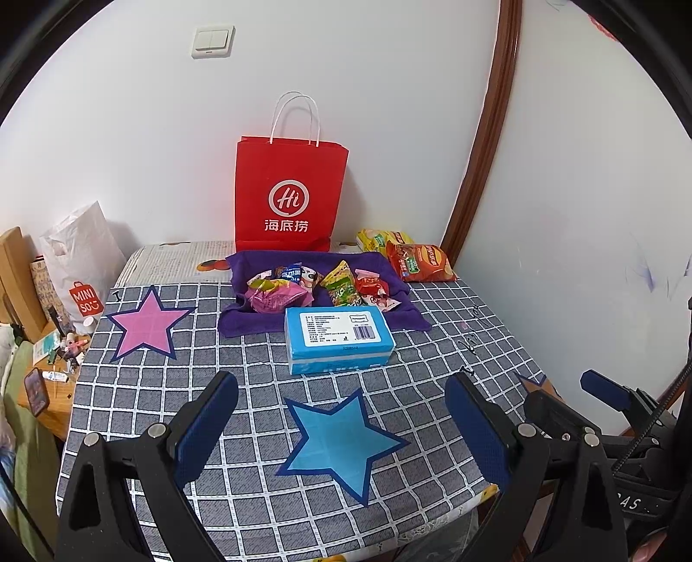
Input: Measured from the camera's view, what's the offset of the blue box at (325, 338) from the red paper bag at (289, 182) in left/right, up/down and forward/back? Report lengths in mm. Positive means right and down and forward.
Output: (83, 292, -121)
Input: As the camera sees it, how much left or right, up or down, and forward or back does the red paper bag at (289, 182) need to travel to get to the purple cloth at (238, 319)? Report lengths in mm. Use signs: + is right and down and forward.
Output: (-59, 268, -91)
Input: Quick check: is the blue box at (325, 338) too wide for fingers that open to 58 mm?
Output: Yes
